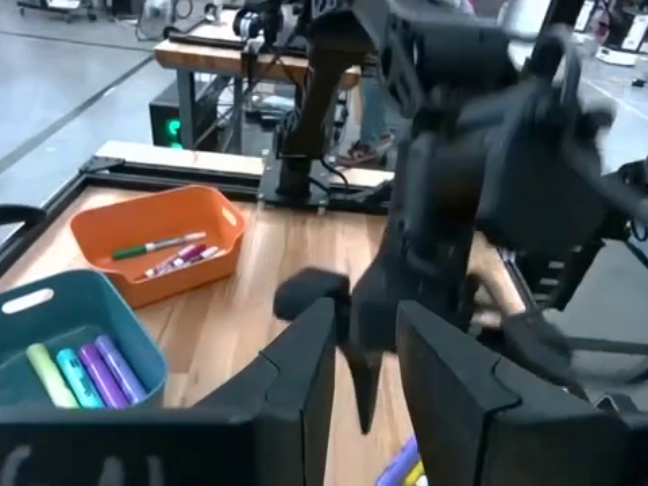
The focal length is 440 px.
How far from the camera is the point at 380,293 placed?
0.747 ft

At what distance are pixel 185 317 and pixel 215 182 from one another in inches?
13.61

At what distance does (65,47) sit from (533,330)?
556.8cm

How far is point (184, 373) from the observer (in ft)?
1.59

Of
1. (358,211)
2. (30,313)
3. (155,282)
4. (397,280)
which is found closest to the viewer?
(397,280)

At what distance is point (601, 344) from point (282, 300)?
195.5cm

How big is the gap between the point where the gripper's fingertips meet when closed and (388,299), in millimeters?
118

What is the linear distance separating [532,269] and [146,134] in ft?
9.56

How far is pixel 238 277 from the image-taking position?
0.62 meters

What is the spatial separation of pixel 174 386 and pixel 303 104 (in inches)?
16.35

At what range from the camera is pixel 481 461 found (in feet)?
0.20

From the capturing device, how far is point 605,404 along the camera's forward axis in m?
0.45

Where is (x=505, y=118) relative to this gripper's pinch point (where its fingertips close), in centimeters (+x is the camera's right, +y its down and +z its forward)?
(6.9, -7.6, 8.5)

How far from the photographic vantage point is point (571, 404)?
60 millimetres

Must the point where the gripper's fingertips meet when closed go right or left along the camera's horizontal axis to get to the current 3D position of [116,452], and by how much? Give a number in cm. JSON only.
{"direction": "left", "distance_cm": 2.9}

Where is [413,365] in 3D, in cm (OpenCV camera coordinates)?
(1.9, 2.5, 9.1)

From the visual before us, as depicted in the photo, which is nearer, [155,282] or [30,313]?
[30,313]

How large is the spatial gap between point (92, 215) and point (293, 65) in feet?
4.33

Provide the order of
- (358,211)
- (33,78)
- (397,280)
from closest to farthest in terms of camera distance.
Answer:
(397,280), (358,211), (33,78)

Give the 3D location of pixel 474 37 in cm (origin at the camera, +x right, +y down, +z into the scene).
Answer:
(8.8, -12.0, 25.3)

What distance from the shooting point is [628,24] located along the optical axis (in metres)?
4.50

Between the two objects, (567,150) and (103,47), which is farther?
(103,47)

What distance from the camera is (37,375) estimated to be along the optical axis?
1.495 feet

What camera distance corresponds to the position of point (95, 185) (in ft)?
2.56

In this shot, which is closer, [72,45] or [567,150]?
[567,150]

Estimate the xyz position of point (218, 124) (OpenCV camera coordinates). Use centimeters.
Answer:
(-56.9, -63.5, 236.9)

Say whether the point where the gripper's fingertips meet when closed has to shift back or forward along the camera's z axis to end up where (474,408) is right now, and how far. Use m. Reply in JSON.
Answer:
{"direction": "back", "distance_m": 0.046}
